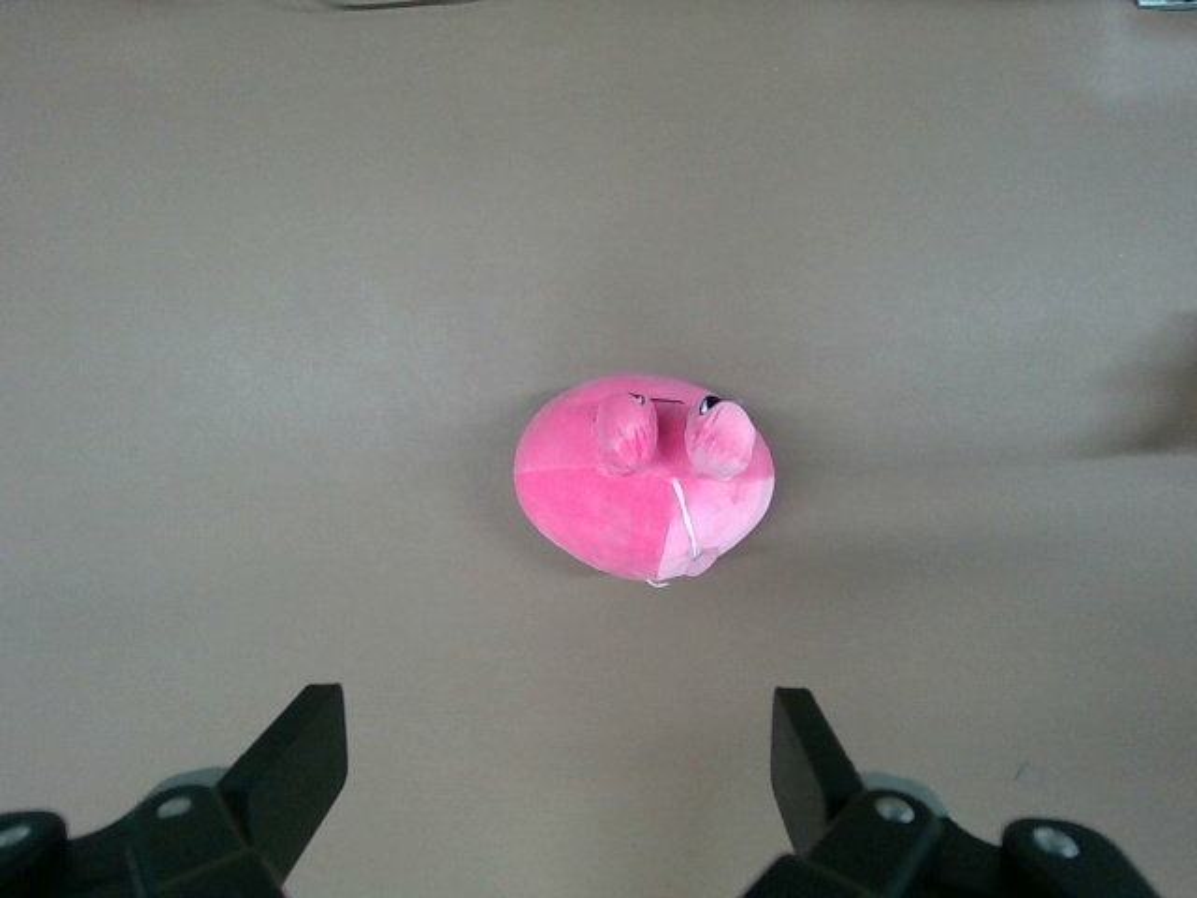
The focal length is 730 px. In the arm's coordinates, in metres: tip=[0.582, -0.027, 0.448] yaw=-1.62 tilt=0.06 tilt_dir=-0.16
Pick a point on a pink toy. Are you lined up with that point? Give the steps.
Pink toy: at (642, 468)
Where the gripper would land: (587, 536)
Error right in the image ≈ 0.036 m
Error up in the image ≈ 0.047 m
Image right, in the arm's axes = (cos(yaw), sin(yaw)) = (cos(-1.62), sin(-1.62)) = (-0.049, -0.999)
Image up, in the arm's axes = (-sin(yaw), cos(yaw)) = (0.999, -0.049)
Move = error right * image right + error up * image up = 0.036 * (-0.049, -0.999) + 0.047 * (0.999, -0.049) = (0.045, -0.038) m
Target = tip + move = (0.582, -0.027) + (0.045, -0.038) = (0.627, -0.065) m
Length of the move = sqrt(0.045^2 + (-0.038)^2) = 0.059 m
Lined up (within 0.02 m)? 0.059 >= 0.02, so no
